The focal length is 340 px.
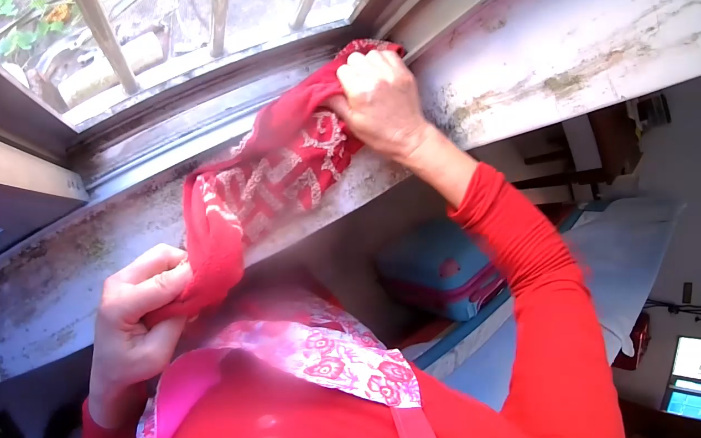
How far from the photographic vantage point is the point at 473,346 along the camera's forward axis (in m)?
0.999

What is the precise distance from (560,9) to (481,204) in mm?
197

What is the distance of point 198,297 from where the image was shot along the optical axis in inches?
7.68

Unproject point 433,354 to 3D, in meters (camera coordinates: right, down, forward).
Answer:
(0.272, 0.418, 0.986)

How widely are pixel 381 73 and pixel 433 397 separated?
0.980 ft

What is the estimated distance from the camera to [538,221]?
31.4 centimetres

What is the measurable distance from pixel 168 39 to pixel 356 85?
5.327 feet

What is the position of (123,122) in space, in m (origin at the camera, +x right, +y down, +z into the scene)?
(-0.224, -0.096, 0.276)

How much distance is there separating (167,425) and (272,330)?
0.135 m

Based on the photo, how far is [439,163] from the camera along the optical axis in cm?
33.6

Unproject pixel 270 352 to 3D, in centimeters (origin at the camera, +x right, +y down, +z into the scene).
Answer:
(-6.3, 11.3, 26.6)

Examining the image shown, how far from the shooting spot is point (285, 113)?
32.6 cm

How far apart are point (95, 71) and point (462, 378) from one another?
80.26 inches

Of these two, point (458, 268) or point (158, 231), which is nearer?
point (158, 231)

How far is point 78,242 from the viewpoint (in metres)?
0.274

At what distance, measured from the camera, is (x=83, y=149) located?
0.881 feet

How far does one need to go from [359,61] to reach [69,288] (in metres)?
0.409

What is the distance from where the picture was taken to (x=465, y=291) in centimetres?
97.8

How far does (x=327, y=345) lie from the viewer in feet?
0.868
